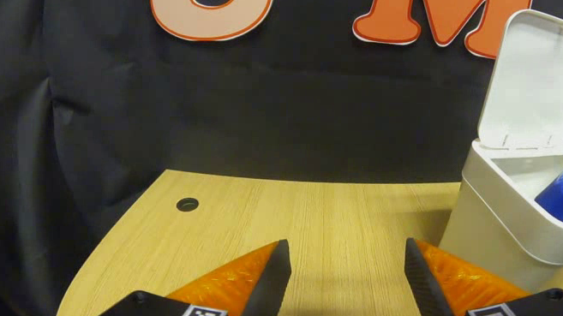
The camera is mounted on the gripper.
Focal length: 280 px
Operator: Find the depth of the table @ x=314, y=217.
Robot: ~22 in
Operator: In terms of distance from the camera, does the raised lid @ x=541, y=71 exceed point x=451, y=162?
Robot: no
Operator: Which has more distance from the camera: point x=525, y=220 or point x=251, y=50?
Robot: point x=251, y=50
